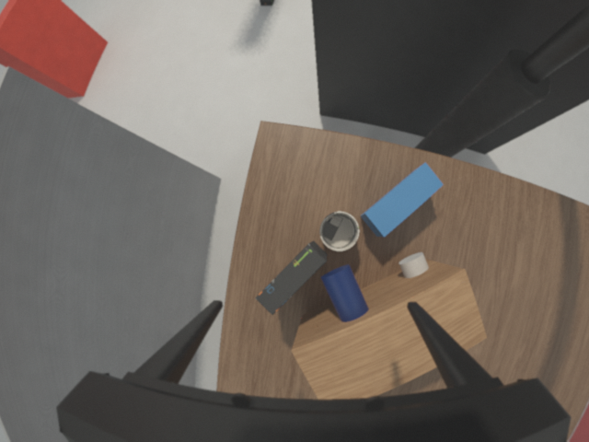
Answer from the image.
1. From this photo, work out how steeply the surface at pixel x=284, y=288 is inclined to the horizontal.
Roughly 0°.
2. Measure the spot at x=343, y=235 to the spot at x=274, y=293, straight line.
Roughly 111 mm.
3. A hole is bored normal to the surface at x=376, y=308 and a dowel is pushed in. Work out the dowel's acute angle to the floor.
Roughly 0°.
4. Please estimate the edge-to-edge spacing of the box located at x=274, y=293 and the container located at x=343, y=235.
Roughly 7 mm.
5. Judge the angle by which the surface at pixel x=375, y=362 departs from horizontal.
Roughly 0°.
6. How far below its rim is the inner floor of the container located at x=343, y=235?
Roughly 36 mm.
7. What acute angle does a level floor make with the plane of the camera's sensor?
Roughly 7°.
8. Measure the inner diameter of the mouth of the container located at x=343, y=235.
Roughly 36 mm.
